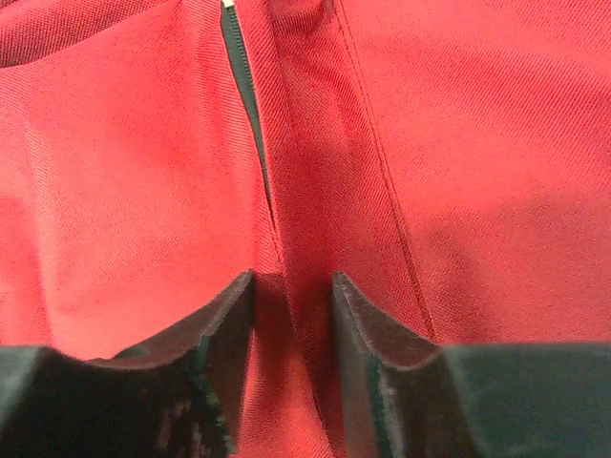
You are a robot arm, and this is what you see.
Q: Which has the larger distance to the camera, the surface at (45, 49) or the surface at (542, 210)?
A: The surface at (45, 49).
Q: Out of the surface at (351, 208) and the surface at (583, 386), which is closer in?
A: The surface at (583, 386).
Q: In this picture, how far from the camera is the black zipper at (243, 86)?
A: 0.142 m.
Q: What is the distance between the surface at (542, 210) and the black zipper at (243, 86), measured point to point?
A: 0.122 m.
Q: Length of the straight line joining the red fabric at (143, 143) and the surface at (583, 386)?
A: 0.165 m.
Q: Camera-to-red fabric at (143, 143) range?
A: 0.158 m.
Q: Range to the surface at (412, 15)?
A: 0.149 m.
